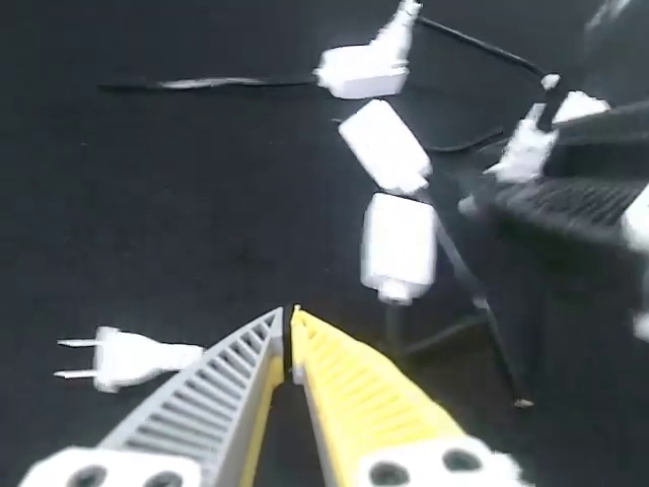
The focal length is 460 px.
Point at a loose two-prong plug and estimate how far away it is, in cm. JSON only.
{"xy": [123, 359], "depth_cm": 18.5}
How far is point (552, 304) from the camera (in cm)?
24.8
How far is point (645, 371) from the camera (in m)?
0.24
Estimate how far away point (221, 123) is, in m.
0.27
